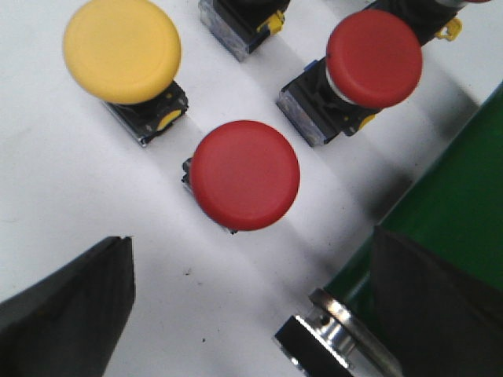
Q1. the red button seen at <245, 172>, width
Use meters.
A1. 0.037

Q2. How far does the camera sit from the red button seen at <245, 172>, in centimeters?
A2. 13.0

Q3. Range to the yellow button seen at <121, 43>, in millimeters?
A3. 129

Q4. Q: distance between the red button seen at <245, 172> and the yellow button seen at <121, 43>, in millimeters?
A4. 59

